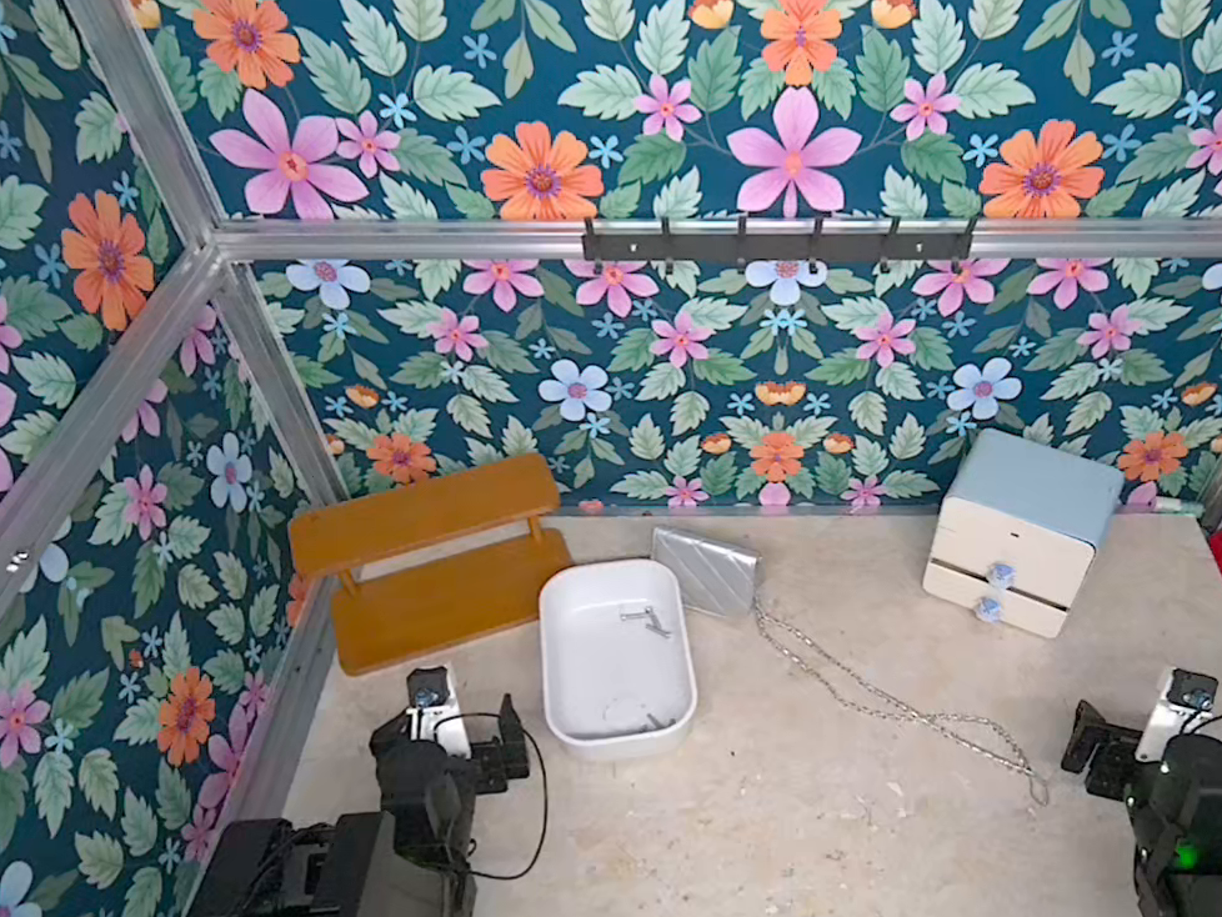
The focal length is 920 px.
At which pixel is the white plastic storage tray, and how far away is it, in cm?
(614, 636), 110.1 cm
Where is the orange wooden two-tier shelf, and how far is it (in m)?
(449, 557), 1.171 m
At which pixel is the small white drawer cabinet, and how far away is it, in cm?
(1018, 526), 99.5 cm
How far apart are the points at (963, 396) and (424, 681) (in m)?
0.722
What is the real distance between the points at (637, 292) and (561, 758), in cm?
52.0
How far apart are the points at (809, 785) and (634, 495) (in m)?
0.479
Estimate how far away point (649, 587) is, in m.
1.081
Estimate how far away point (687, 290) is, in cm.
102.1
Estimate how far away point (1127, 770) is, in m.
0.834
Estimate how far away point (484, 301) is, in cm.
101.8
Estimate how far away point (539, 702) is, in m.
0.966
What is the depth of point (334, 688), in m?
1.047
